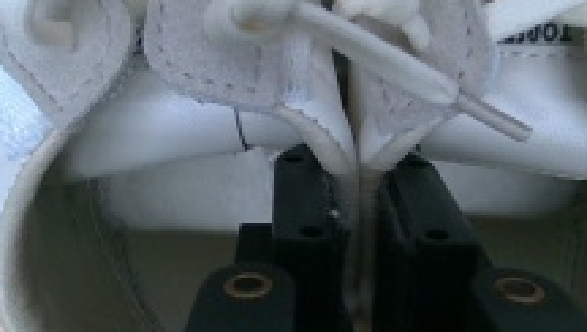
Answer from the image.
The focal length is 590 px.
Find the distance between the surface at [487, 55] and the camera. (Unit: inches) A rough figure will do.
It's 3 in away.

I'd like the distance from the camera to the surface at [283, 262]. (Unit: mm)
That's 78 mm.

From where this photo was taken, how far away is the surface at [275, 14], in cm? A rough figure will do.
It's roughly 8 cm from the lens.

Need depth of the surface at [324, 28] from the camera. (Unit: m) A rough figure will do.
Roughly 0.09 m from the viewpoint.

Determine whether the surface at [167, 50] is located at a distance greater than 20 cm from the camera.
No

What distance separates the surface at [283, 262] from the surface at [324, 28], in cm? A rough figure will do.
Straight line: 3 cm.

